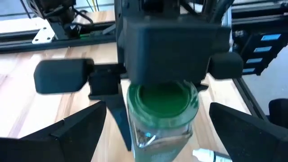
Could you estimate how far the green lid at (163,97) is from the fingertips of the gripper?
0.03 m in a straight line.
